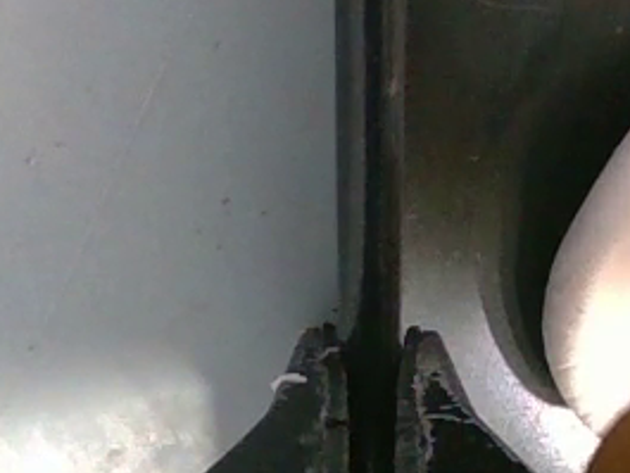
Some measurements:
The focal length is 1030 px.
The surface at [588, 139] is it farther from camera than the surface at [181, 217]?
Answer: Yes.
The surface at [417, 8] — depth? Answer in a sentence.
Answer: The surface at [417, 8] appears at a camera distance of 13.5 centimeters.
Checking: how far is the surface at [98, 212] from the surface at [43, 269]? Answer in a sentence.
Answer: Between the surface at [98, 212] and the surface at [43, 269], the distance is 0.9 centimeters.
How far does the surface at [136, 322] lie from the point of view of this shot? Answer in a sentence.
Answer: Seen from the camera, the surface at [136, 322] lies at a depth of 13.2 centimeters.
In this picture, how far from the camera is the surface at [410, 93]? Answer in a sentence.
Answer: The estimated depth of the surface at [410, 93] from the camera is 13.9 centimeters.
